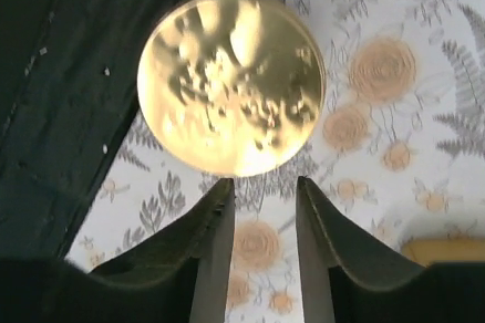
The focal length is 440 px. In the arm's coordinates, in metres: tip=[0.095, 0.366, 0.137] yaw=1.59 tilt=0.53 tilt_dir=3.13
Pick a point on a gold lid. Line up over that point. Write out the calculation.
Gold lid: pixel (230, 82)
Going straight down, the gripper lands at: (264, 138)
Error right in the image ≈ -0.015 m
Error up in the image ≈ 0.025 m
Image right, in the arm's axes = (cos(yaw), sin(yaw)) = (cos(1.59), sin(1.59)) = (-0.019, 1.000)
Image up, in the arm's axes = (-sin(yaw), cos(yaw)) = (-1.000, -0.019)
Move = error right × image right + error up × image up = -0.015 × (-0.019, 1.000) + 0.025 × (-1.000, -0.019) = (-0.025, -0.015) m
New position = tip + move = (0.095, 0.366) + (-0.025, -0.015) = (0.070, 0.351) m
Distance to move = √((-0.025)² + (-0.015)²) = 0.029 m
Lined up before the move (within 0.02 m)? 0.029 ≥ 0.02, so no
